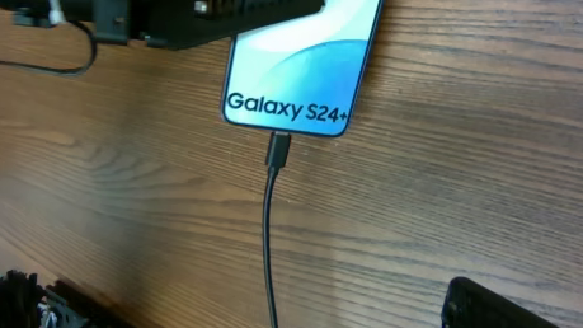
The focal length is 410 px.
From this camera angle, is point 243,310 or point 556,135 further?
point 243,310

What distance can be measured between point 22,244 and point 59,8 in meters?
0.502

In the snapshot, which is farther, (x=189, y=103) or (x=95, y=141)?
(x=95, y=141)

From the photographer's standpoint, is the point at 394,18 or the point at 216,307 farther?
the point at 216,307

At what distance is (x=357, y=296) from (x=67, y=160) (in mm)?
344

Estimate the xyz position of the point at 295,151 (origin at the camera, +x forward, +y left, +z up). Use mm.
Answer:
(307, -2, 9)

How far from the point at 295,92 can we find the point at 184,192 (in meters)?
0.191

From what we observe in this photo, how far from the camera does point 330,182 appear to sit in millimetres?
300

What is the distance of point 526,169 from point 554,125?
0.090 feet

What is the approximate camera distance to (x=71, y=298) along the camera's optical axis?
19.42 inches

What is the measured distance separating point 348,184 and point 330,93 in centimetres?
9.0

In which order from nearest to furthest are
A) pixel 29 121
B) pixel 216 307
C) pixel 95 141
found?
pixel 216 307 < pixel 95 141 < pixel 29 121

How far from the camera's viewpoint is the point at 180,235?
1.264ft

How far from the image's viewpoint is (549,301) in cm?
25.5

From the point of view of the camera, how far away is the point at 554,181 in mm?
239

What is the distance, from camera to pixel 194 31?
17.8 centimetres

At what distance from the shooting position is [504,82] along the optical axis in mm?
237

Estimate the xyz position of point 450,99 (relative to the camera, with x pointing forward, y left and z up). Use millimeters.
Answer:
(252, -92, 38)

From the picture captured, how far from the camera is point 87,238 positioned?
1.512 feet

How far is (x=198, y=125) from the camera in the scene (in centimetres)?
34.3

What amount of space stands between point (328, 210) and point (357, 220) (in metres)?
0.022

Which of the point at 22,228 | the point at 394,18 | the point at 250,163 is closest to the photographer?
the point at 394,18

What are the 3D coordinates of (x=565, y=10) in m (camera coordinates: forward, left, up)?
(0.218, -0.136, 0.077)
